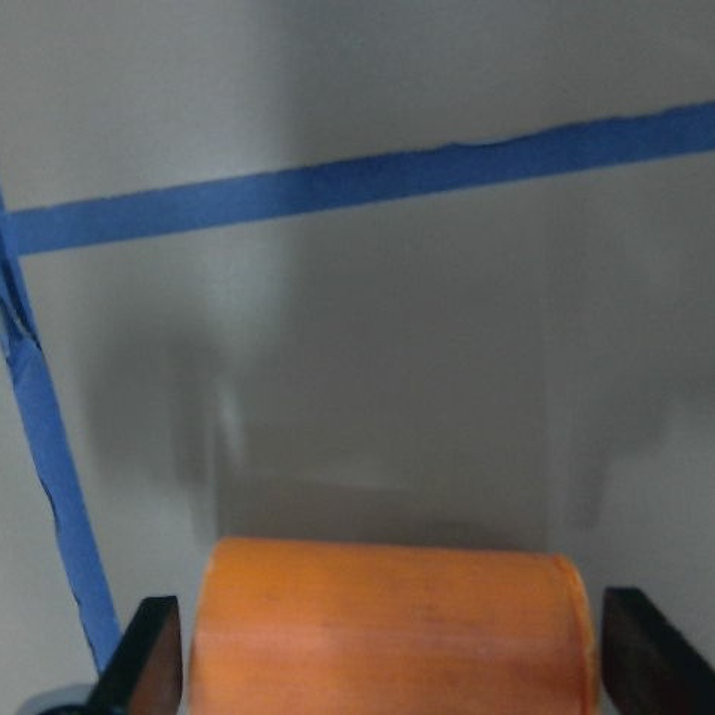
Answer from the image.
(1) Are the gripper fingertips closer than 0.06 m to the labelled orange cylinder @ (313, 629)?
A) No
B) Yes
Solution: B
